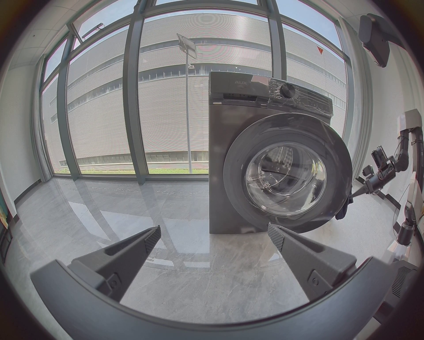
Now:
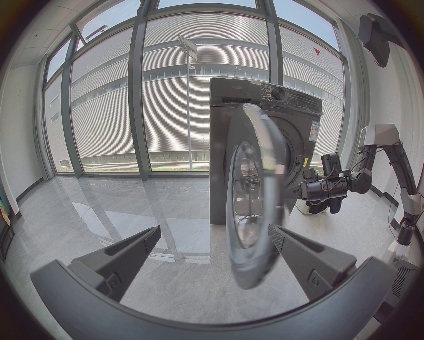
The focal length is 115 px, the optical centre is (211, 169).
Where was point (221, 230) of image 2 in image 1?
[221, 239]
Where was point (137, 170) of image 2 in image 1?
[134, 173]
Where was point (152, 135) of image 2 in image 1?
[151, 136]
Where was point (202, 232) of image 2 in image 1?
[201, 241]
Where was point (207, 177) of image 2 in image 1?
[206, 180]
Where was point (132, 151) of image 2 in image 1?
[129, 152]
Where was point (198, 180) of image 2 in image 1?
[197, 183]
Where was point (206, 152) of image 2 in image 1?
[205, 152]
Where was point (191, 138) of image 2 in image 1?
[190, 138]
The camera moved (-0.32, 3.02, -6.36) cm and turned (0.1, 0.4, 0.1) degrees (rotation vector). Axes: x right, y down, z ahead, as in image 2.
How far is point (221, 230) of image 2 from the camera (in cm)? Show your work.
Match in image 1: (221, 239)
Lens distortion: too large to triangulate
Estimated depth ≈ 71.5 cm
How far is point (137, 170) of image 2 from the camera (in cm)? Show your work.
Match in image 1: (134, 173)
Lens distortion: too large to triangulate
Estimated depth ≈ 140.5 cm
